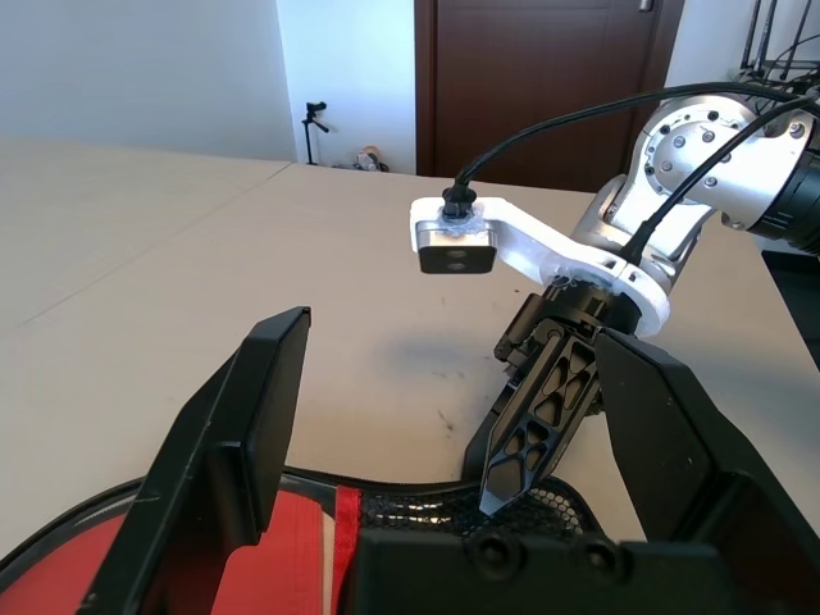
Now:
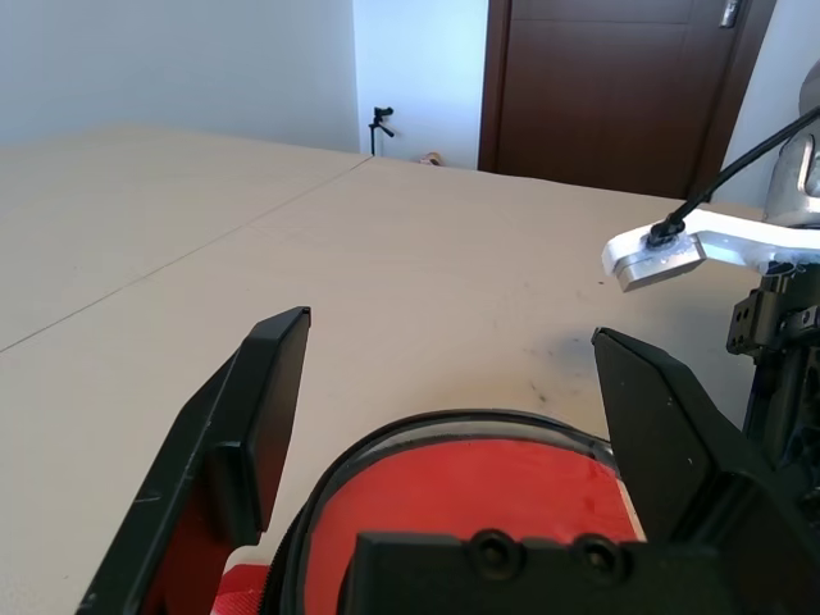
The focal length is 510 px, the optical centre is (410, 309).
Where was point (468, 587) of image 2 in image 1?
on the gripper
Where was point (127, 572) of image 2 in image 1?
on the gripper
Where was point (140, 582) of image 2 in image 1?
on the gripper
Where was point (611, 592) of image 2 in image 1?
on the gripper
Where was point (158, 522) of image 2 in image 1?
on the gripper
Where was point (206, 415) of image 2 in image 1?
on the gripper
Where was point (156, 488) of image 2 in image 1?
on the gripper
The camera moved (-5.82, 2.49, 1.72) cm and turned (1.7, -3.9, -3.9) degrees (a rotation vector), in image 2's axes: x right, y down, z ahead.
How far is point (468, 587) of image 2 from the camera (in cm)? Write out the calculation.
Same point in image 1: it moves with the camera, so can't triangulate
Depth: about 5.5 cm
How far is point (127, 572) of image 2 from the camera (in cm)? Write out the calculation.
Same point in image 1: it moves with the camera, so can't triangulate
Depth: about 5.8 cm
